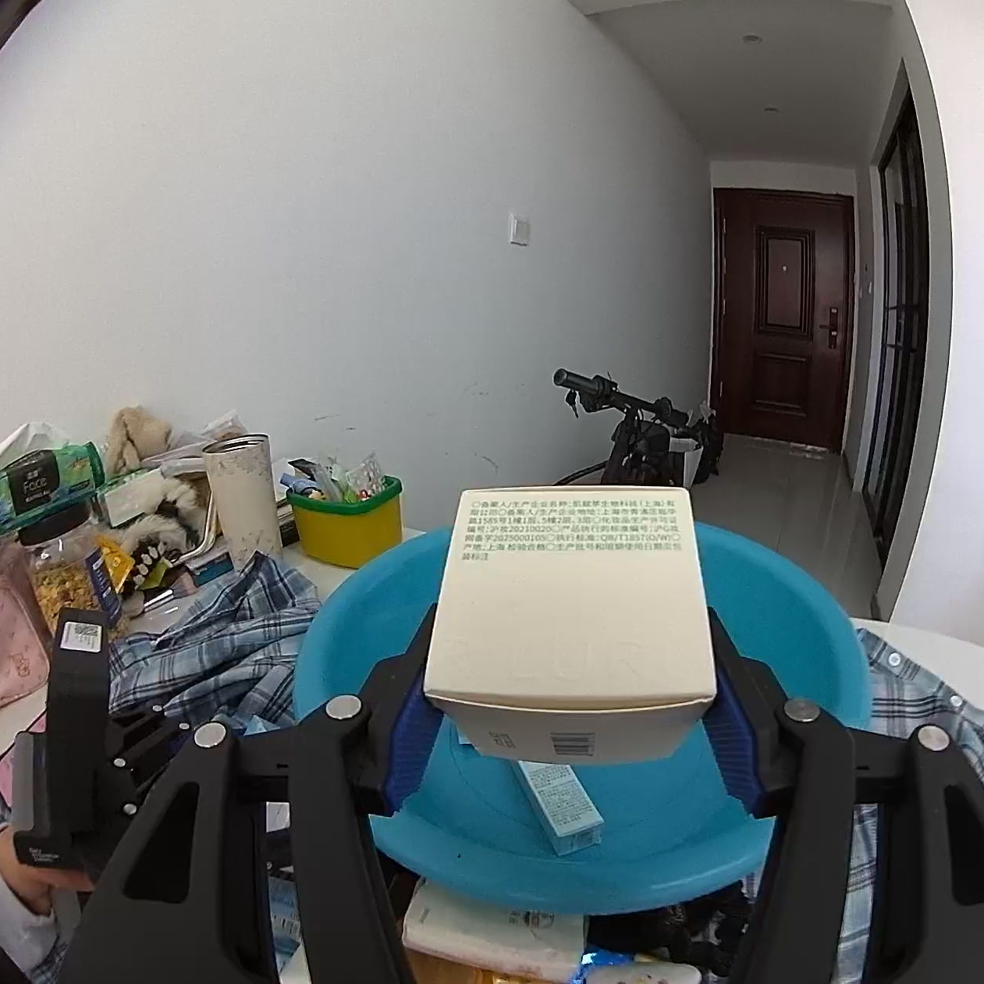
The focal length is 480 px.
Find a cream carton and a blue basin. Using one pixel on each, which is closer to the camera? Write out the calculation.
Cream carton: pixel (570, 626), depth: about 9.5 cm
Blue basin: pixel (804, 618), depth: about 28.3 cm
Depths: 9.5 < 28.3
Closer: cream carton
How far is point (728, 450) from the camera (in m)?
3.590
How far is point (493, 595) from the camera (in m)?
0.101
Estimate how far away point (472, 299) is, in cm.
115.7
